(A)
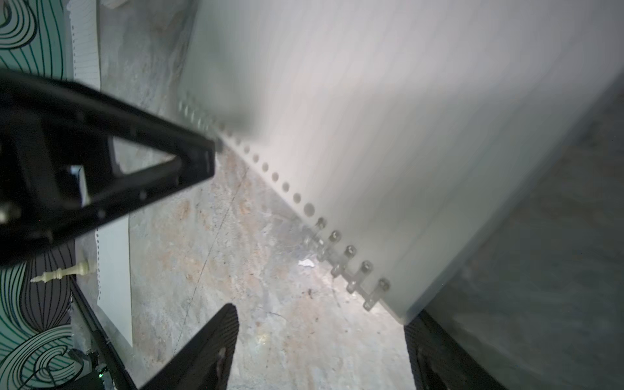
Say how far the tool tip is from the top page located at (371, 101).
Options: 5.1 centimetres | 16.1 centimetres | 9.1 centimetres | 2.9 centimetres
9.1 centimetres

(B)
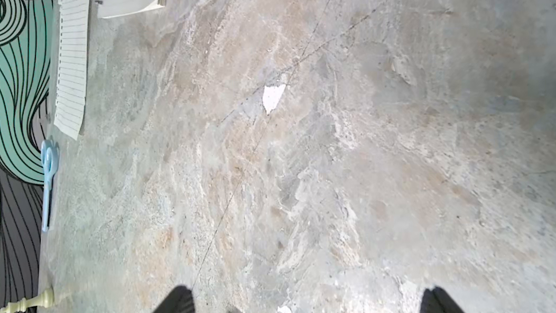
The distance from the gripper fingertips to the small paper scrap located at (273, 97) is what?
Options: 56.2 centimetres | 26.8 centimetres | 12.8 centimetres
12.8 centimetres

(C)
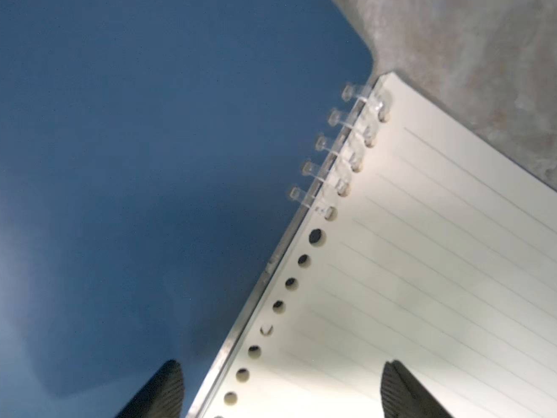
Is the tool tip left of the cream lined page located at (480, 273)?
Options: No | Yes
Yes

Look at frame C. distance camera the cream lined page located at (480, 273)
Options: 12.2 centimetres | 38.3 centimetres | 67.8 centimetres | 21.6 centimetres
12.2 centimetres

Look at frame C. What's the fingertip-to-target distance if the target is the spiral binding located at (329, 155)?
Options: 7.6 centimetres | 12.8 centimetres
7.6 centimetres

